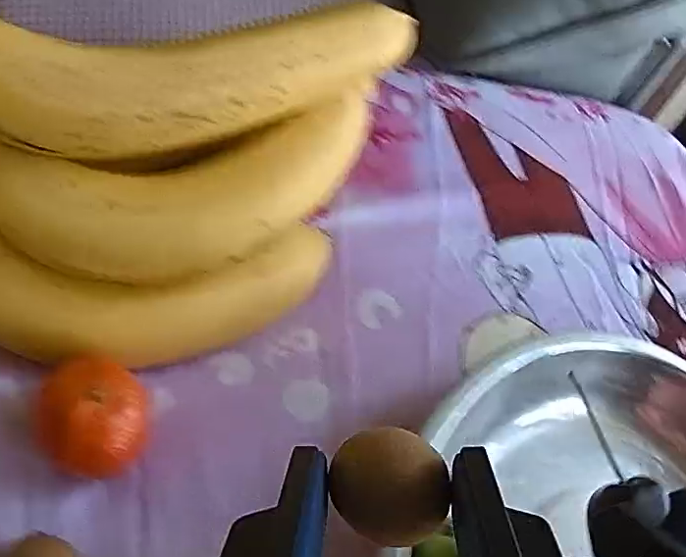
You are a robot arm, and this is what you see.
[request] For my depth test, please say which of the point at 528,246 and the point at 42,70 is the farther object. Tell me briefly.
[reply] The point at 528,246, it's more distant.
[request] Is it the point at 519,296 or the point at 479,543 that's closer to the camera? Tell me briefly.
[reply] That would be the point at 479,543.
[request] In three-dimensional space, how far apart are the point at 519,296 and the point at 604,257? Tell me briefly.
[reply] They're about 3.3 in apart.
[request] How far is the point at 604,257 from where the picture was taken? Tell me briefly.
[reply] That's 13.5 in.
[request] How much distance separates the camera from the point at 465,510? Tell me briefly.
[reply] The point at 465,510 sits about 4.0 in away.
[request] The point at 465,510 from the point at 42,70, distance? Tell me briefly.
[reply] approx 6.3 in
